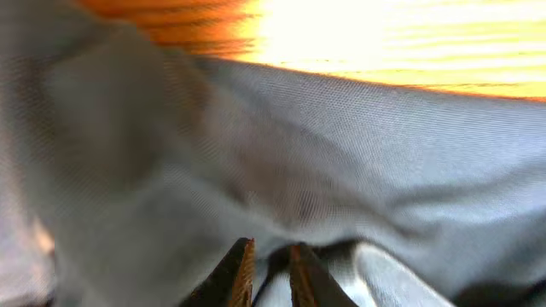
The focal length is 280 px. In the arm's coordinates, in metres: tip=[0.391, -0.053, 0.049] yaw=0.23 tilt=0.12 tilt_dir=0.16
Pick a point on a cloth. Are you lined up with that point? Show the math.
Cloth: at (177, 153)
Going straight down, the gripper lands at: (261, 180)
Offset right in the image: about -0.039 m
Offset up in the image: about 0.015 m
Image right, in the arm's axes = (cos(yaw), sin(yaw)) = (cos(0.23), sin(0.23)) = (0.974, 0.228)
Image up, in the arm's axes = (-sin(yaw), cos(yaw)) = (-0.228, 0.974)
Move = offset right * image right + offset up * image up = -0.039 * (0.974, 0.228) + 0.015 * (-0.228, 0.974) = (-0.041, 0.006) m
New position = tip + move = (0.391, -0.053) + (-0.041, 0.006) = (0.350, -0.047) m
Distance to move = sqrt((-0.041)^2 + 0.006^2) = 0.041 m
Lined up (within 0.02 m)? 0.041 >= 0.02, so no
